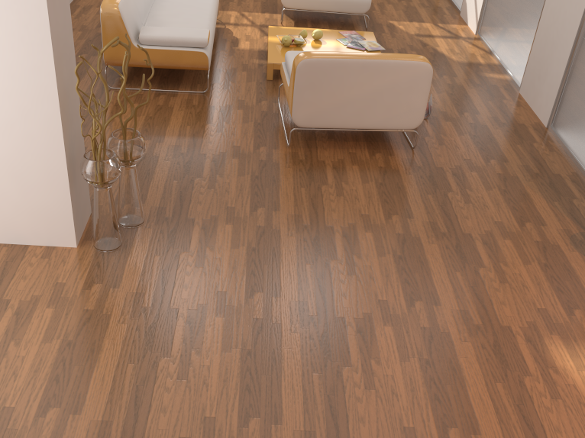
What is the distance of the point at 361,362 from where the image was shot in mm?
3007

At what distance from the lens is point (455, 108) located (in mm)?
5527

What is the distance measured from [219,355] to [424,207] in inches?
70.6

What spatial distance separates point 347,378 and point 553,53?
3.55 metres

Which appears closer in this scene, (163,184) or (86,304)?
(86,304)

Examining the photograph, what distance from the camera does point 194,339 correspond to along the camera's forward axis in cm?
304

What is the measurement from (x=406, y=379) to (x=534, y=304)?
0.94 m

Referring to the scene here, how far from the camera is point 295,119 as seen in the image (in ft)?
15.0

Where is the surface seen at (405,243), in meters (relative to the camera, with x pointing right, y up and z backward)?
(0.64, -0.14, -3.84)

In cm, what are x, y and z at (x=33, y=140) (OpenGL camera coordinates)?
(-124, 38, -320)

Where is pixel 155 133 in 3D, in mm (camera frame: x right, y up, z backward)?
(-965, 599, -4745)

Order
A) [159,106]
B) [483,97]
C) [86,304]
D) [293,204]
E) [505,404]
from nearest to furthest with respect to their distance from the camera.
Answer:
[505,404], [86,304], [293,204], [159,106], [483,97]

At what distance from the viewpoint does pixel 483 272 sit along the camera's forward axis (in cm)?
366

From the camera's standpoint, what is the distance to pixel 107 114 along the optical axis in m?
4.95

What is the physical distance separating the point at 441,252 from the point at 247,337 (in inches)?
51.1

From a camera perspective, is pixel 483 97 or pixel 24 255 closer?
pixel 24 255

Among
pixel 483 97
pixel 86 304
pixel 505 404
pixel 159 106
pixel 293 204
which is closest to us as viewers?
pixel 505 404

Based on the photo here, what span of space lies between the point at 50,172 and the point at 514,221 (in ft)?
8.75

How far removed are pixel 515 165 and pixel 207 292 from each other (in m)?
2.53

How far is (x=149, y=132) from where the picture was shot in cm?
476

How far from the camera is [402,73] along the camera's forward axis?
4479mm

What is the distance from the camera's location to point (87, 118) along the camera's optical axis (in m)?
4.87
